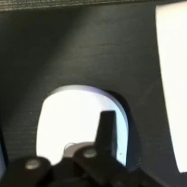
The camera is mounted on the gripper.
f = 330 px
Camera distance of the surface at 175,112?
That's 14.4 cm.

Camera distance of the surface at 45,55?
That's 25.1 cm.

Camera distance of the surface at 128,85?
That's 23.8 cm.

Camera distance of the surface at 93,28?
That's 23.9 cm.

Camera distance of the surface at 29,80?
That's 25.7 cm.

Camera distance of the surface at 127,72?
That's 23.7 cm.

